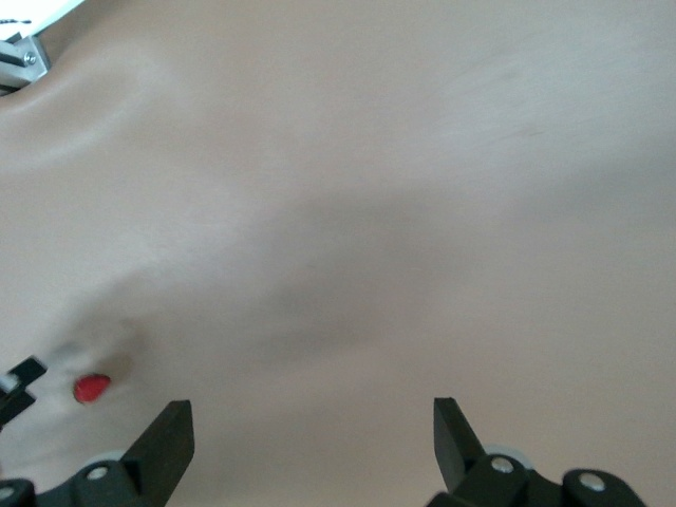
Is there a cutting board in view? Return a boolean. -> False
